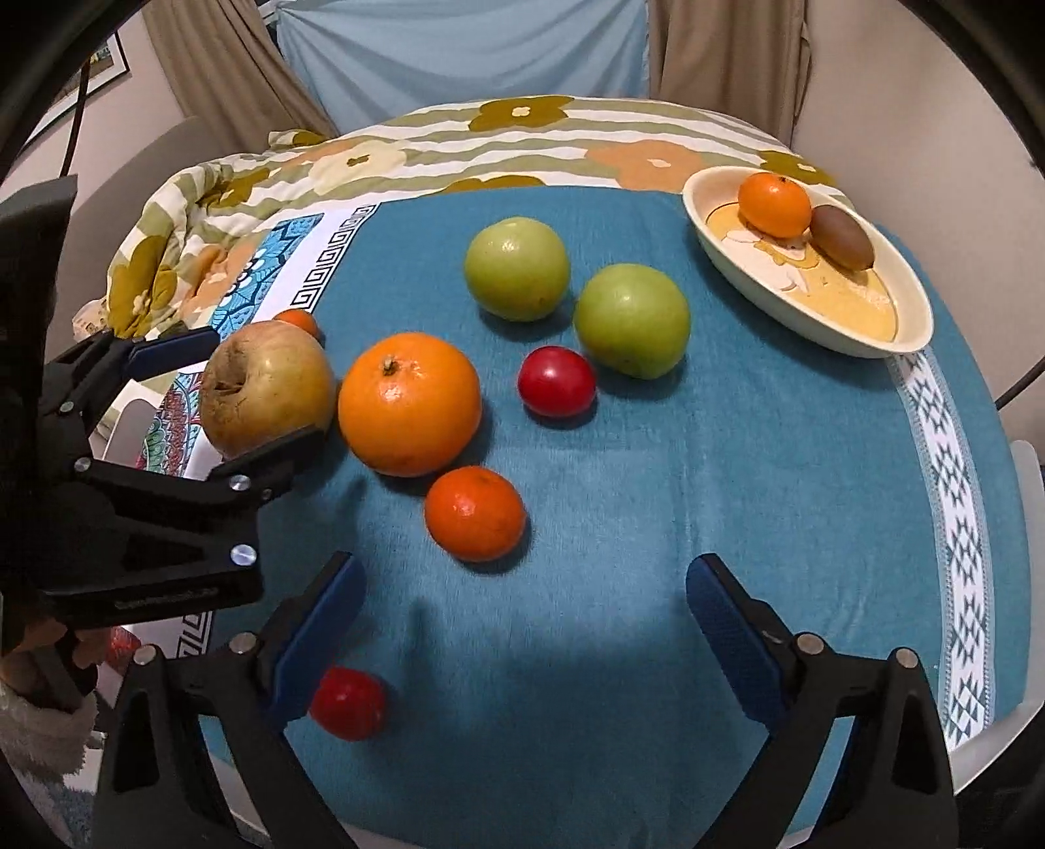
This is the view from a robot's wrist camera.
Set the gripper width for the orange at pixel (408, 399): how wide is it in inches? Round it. 2
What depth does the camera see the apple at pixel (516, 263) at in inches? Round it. 7
